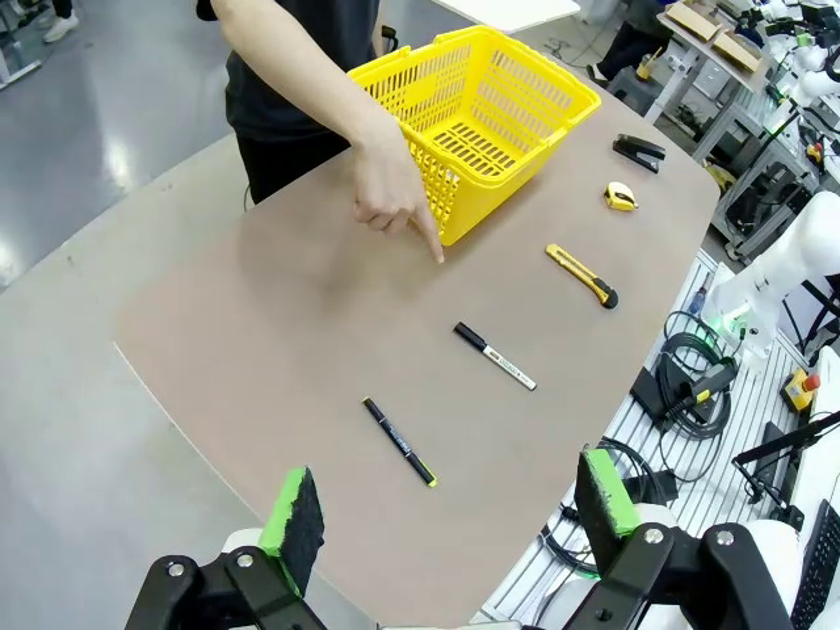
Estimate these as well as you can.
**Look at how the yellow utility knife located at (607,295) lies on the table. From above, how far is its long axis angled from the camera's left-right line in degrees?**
roughly 45 deg

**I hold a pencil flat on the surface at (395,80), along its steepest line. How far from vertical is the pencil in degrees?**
roughly 7 deg

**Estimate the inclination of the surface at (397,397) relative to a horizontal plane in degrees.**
roughly 0 deg

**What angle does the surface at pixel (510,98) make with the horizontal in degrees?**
roughly 84 deg

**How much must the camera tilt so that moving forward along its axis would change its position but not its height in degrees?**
roughly 60 deg

